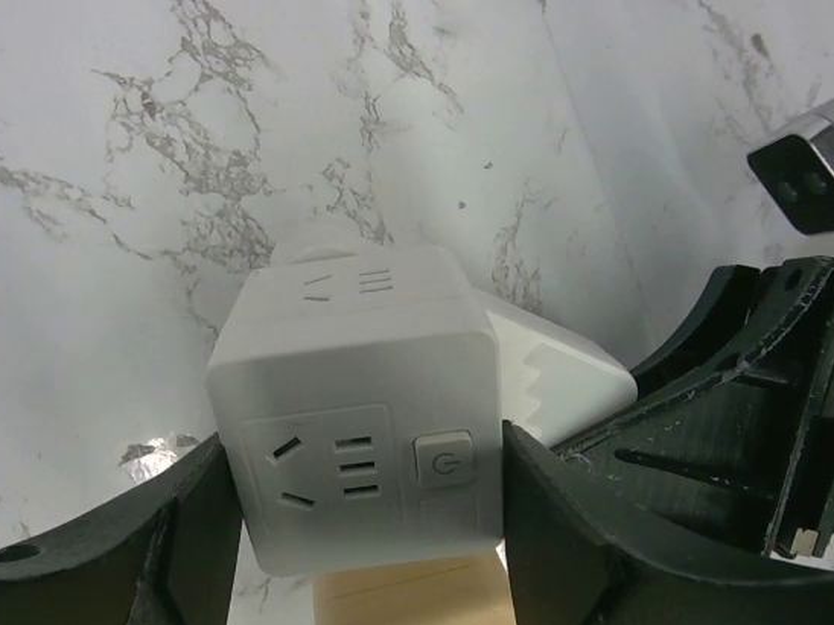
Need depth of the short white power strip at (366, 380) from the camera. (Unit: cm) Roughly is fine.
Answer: ~12 cm
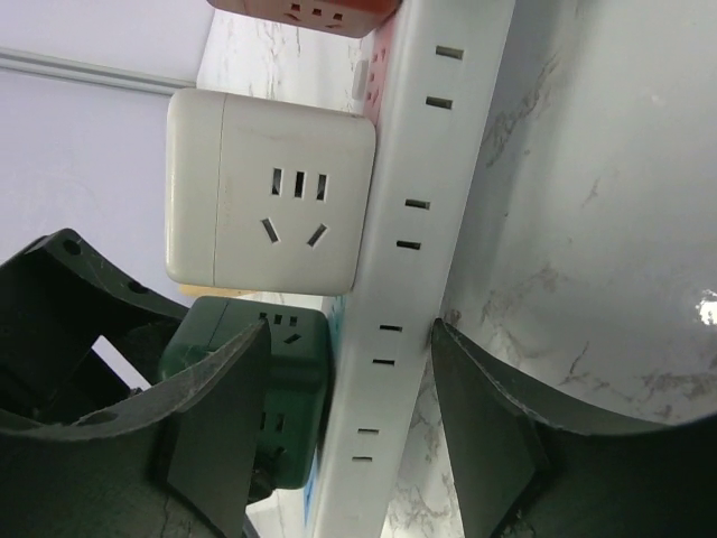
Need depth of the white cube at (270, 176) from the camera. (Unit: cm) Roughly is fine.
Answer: ~12 cm
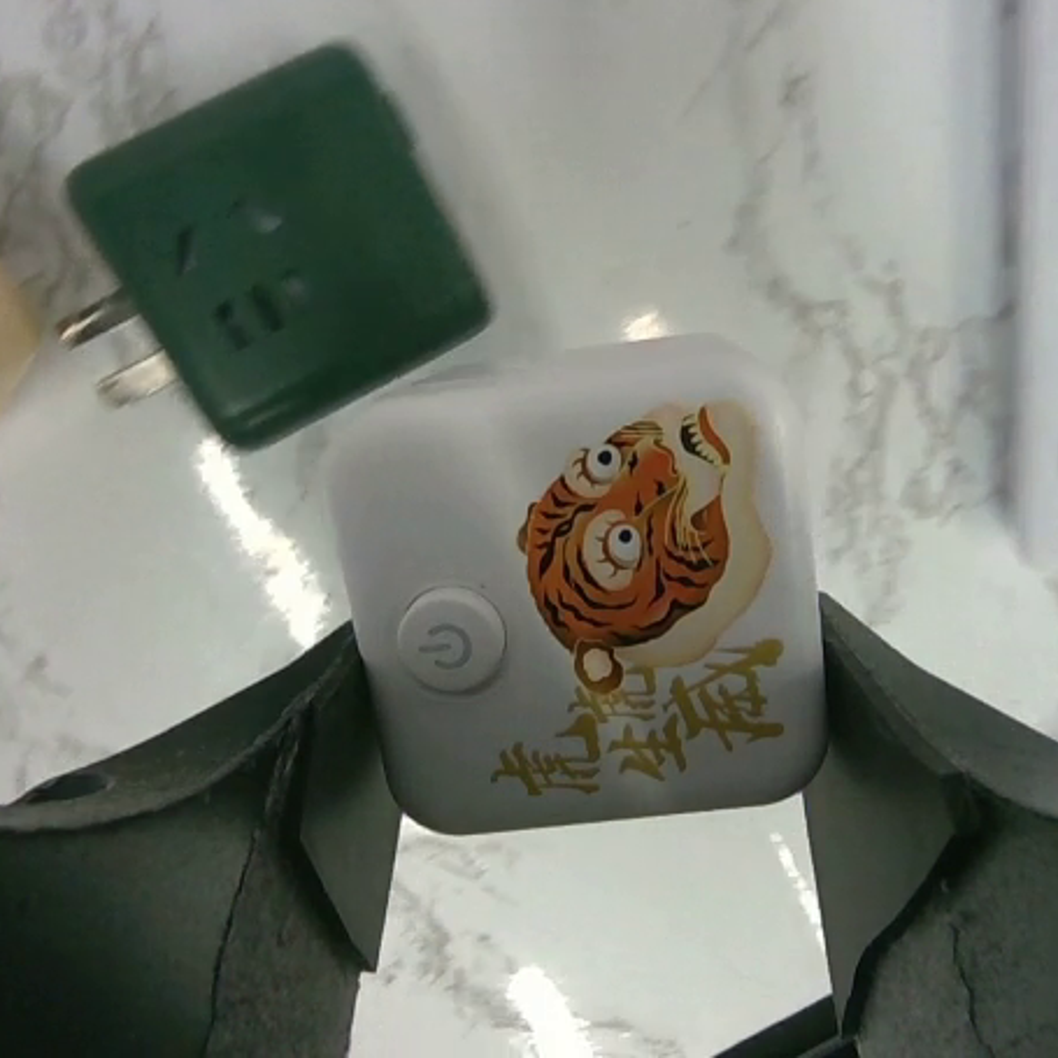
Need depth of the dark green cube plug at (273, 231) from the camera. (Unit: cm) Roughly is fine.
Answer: ~16 cm
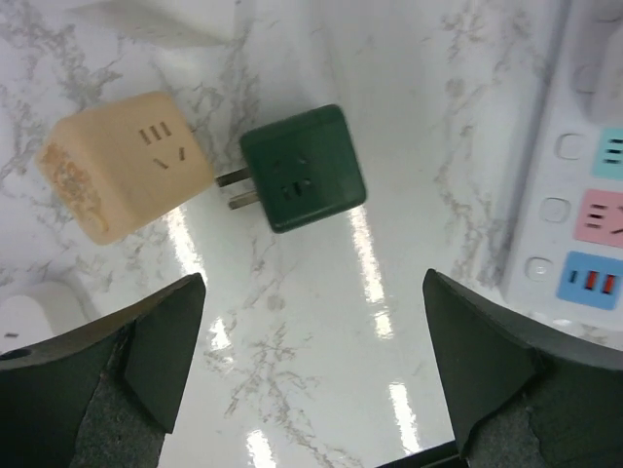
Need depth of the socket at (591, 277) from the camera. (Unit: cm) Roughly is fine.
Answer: ~26 cm
